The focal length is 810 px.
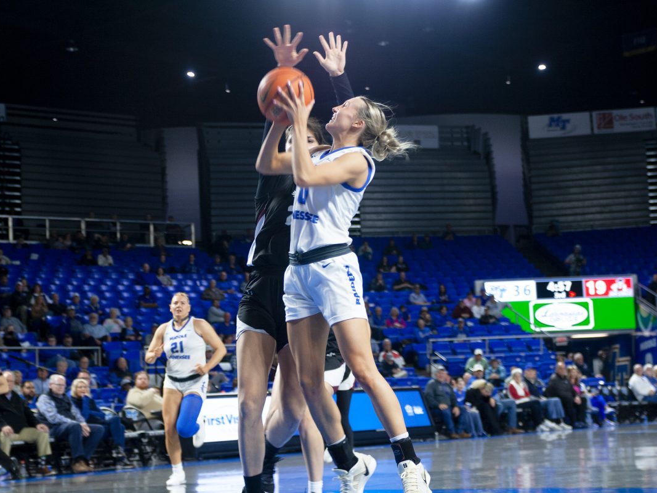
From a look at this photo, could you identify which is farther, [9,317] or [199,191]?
[199,191]

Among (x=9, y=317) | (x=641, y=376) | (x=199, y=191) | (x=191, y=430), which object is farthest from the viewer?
(x=199, y=191)

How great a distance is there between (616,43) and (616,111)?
19.0 ft

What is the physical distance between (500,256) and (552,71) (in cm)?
662

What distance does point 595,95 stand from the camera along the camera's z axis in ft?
100

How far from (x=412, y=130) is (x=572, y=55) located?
20.8ft

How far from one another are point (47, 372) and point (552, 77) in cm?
2089

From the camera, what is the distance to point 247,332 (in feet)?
16.0

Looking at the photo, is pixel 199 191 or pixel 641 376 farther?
pixel 199 191

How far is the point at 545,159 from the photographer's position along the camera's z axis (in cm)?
3143

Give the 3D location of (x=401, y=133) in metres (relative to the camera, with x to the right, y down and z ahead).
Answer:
(2.70, -4.16, 29.81)

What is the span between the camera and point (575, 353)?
2181 cm

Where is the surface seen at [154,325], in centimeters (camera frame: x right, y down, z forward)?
(-377, 172, 1760)

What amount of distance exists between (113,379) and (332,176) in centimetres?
1212

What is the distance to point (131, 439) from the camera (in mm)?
12860

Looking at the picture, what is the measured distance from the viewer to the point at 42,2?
19988 millimetres

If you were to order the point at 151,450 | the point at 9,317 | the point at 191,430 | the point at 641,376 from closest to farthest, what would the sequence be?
1. the point at 191,430
2. the point at 151,450
3. the point at 9,317
4. the point at 641,376

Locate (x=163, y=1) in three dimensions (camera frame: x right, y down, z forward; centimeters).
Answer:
(-414, -613, 2031)

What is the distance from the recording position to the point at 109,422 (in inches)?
485

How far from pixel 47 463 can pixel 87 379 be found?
1.53 m

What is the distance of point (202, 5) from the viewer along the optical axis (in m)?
20.8

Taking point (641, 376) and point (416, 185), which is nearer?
point (641, 376)

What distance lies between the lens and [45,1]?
19.9m
